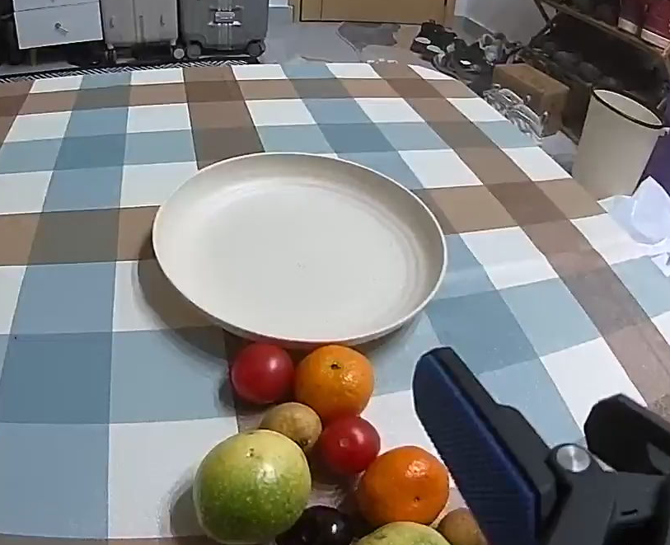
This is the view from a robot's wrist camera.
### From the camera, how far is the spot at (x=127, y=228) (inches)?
roughly 16.9 in

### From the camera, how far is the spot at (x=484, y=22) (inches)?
roughly 110.3 in

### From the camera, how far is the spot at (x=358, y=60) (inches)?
roughly 91.6 in

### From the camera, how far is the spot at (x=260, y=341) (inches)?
roughly 13.0 in

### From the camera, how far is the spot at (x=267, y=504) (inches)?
roughly 9.0 in

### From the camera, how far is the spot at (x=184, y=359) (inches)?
roughly 13.4 in

